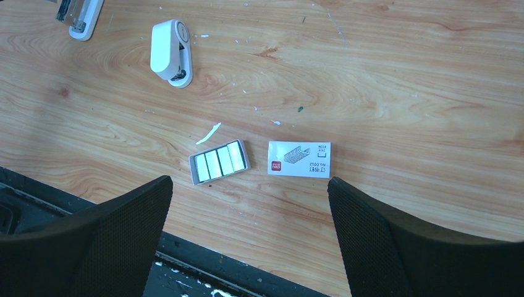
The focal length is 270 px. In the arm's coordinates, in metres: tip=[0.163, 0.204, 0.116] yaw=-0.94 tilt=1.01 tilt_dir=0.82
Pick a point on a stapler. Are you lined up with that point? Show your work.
Stapler: at (172, 64)
Spot straight below the gripper: (285, 180)
Offset right in the picture ≈ -0.099 m
Offset up in the picture ≈ 0.108 m
Picture right, in the arm's axes = (cos(yaw), sin(yaw)) = (cos(-0.94), sin(-0.94)) = (0.590, -0.808)
Picture up, in the arm's axes = (-sin(yaw), cos(yaw)) = (0.808, 0.590)
Move = offset right × picture right + offset up × picture up = -0.099 × (0.590, -0.808) + 0.108 × (0.808, 0.590) = (0.029, 0.144) m
Target = tip + move = (0.163, 0.204) + (0.029, 0.144) = (0.192, 0.348) m
Distance to move = √(0.029² + 0.144²) = 0.147 m
Lined up (within 0.02 m)? 0.147 ≥ 0.02, so no
